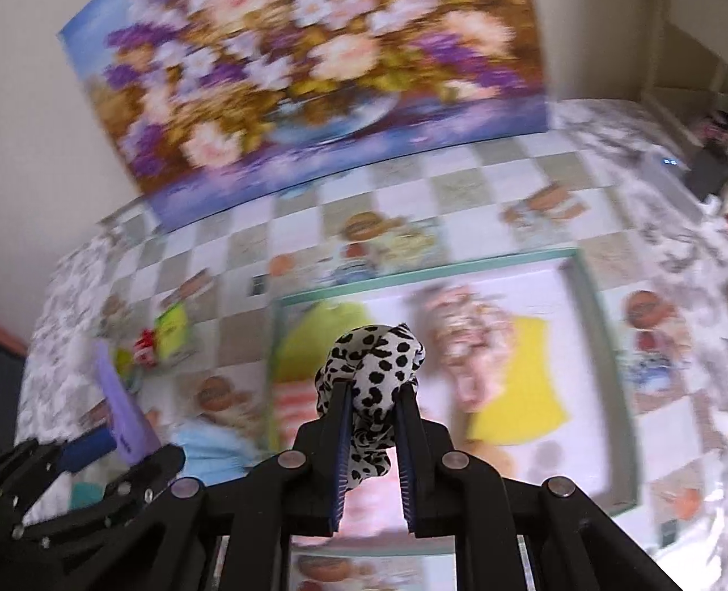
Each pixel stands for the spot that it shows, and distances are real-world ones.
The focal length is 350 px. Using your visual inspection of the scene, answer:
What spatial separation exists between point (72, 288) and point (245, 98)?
1.807ft

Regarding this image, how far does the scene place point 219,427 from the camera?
299mm

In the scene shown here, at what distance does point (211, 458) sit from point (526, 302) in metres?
0.327

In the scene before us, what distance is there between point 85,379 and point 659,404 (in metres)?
0.731

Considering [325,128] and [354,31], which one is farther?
[325,128]

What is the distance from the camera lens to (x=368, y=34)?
0.311 metres

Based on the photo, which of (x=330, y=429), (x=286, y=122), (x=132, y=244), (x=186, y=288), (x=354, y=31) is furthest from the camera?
(x=132, y=244)

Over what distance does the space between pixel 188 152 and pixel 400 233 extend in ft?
1.014

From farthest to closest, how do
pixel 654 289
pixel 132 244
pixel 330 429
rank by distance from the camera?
pixel 132 244
pixel 654 289
pixel 330 429

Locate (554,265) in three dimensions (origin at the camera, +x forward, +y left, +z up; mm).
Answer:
(296, -181, 29)

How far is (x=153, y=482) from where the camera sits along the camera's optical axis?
12.6 centimetres

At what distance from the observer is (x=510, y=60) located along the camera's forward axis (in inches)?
12.65

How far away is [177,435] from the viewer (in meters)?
0.327

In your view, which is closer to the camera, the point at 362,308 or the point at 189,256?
the point at 362,308

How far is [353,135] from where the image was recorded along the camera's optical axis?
0.402 metres

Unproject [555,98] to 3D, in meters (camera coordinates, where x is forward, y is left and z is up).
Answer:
(0.413, -0.292, 0.303)

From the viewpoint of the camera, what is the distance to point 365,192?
0.409 meters

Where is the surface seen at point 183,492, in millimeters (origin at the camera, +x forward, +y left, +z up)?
(63, 42, -45)

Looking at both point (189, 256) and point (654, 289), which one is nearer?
point (654, 289)

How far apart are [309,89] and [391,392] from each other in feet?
1.235

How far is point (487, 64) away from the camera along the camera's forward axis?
0.329m

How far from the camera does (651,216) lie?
29.1cm

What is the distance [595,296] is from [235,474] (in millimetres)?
353
